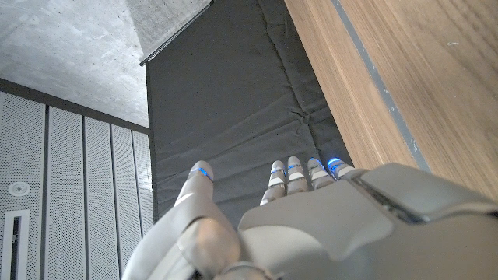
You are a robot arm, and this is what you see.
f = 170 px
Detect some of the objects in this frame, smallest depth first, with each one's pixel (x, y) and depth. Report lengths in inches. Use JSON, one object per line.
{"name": "wooden panel", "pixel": [372, 138], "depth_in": 12.1}
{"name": "black fabric curtain", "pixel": [238, 92], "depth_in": 29.4}

